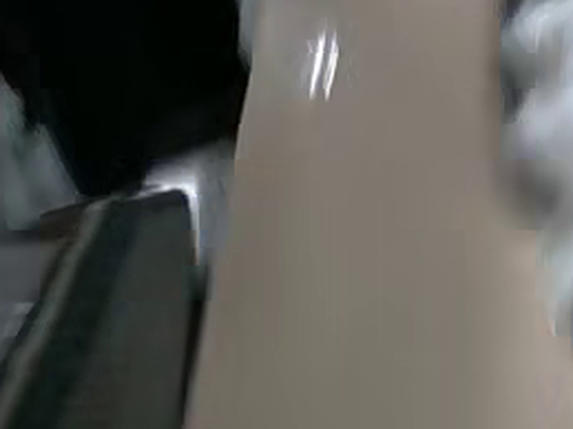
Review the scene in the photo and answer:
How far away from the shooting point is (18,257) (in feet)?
0.243

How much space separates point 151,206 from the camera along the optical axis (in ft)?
0.286

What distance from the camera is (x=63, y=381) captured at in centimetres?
6.6

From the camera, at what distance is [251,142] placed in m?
0.274

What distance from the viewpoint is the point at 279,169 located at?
0.853 ft

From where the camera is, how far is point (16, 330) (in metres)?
0.066

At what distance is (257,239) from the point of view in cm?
24.7

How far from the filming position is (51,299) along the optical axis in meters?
0.069
